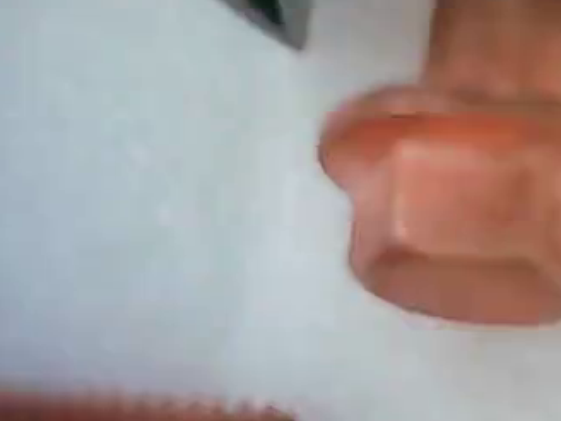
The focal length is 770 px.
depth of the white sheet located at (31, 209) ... 14.9 centimetres
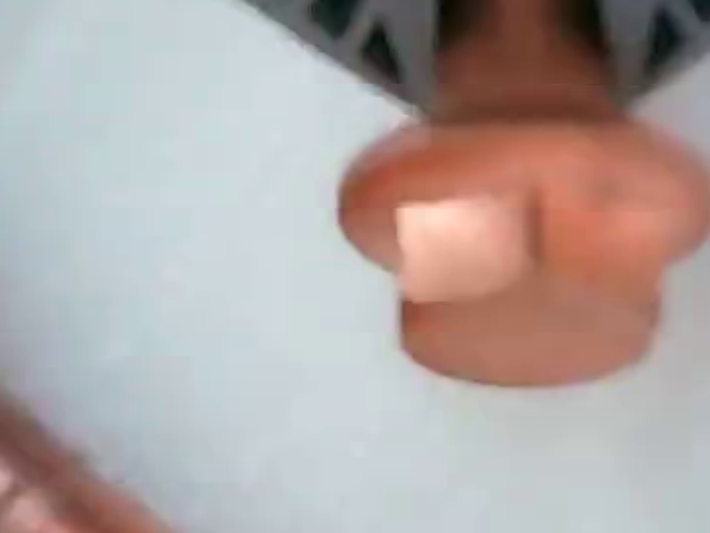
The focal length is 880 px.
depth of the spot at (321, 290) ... 14.2 centimetres
